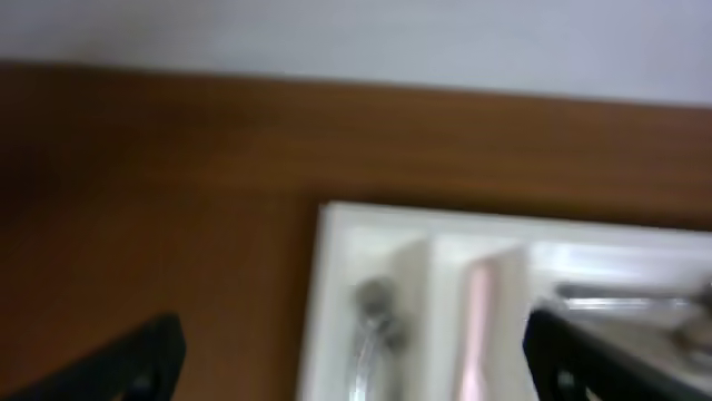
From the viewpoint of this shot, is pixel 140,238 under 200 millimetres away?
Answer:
nope
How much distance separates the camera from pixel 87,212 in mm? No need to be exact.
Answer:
roughly 382 millimetres
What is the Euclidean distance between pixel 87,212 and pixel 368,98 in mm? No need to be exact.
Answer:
roughly 333 millimetres
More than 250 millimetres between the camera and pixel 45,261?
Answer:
yep
